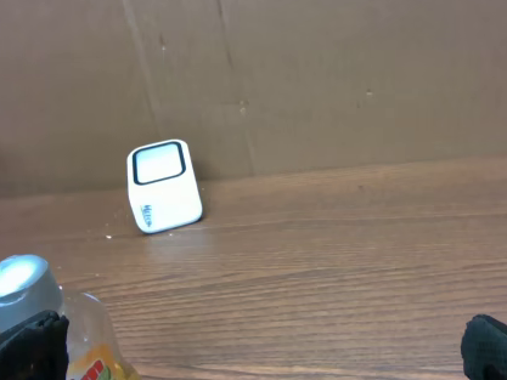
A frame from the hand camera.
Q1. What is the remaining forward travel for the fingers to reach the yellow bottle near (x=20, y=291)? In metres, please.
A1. 0.07 m

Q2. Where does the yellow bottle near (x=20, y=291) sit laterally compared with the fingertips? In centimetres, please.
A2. left 12 cm

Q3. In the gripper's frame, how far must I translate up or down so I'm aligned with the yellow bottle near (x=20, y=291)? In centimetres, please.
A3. down 5 cm

